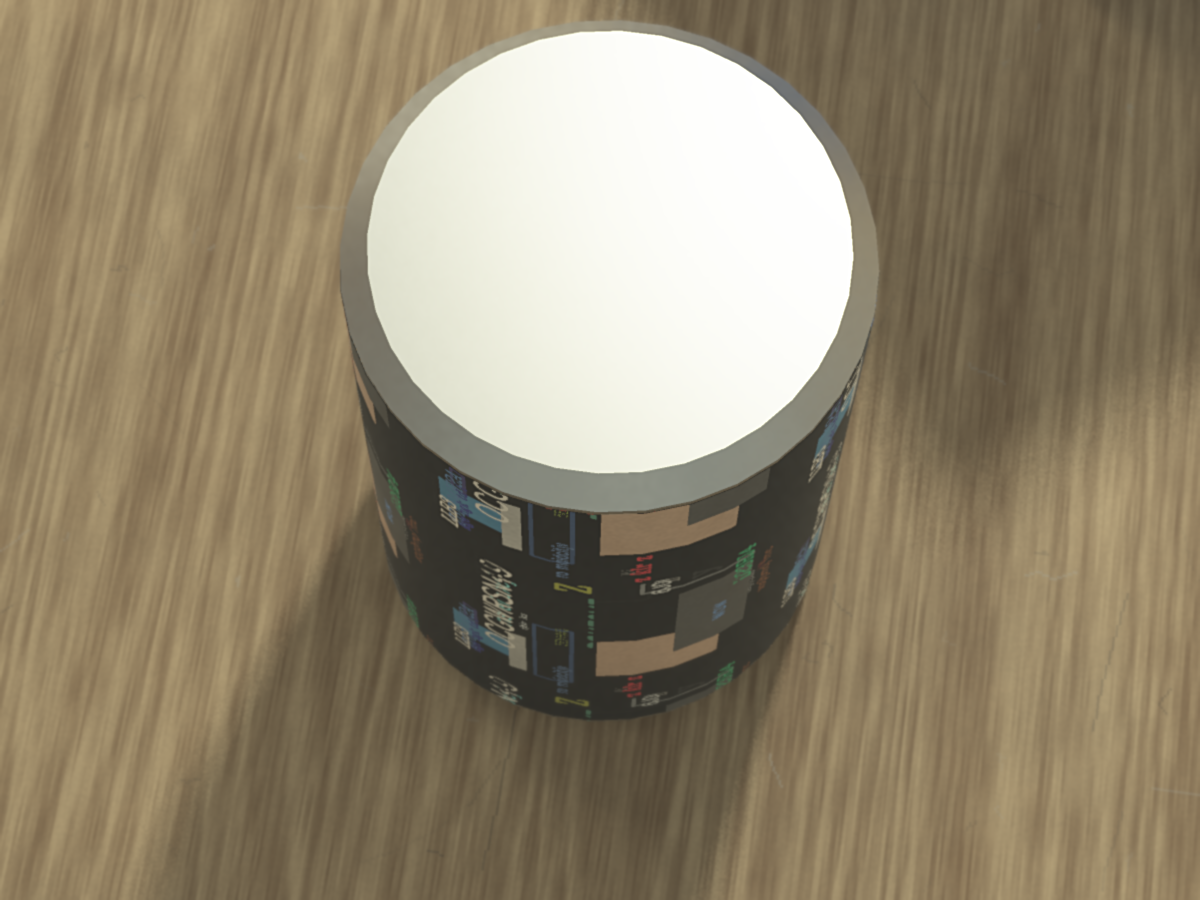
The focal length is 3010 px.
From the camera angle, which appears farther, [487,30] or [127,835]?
[487,30]

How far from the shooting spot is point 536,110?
0.417 metres

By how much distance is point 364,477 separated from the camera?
1.688 ft

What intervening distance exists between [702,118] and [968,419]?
0.121 meters

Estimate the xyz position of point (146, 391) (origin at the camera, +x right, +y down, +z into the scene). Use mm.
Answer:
(-78, -10, 520)

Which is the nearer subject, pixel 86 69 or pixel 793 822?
pixel 793 822

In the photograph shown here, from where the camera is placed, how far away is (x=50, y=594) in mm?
506

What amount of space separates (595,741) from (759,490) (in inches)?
3.95

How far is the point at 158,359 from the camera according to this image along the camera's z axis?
0.522 metres

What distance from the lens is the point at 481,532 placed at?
421 mm

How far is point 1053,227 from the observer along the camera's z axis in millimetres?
533

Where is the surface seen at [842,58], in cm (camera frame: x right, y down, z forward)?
(4.4, -7.1, 54.4)

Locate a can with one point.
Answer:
(606, 359)

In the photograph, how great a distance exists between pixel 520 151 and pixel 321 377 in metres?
0.116

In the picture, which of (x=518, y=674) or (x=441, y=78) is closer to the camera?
(x=441, y=78)

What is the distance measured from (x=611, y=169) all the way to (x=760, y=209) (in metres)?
0.021

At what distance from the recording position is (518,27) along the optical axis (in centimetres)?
54.6

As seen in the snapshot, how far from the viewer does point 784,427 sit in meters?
0.402
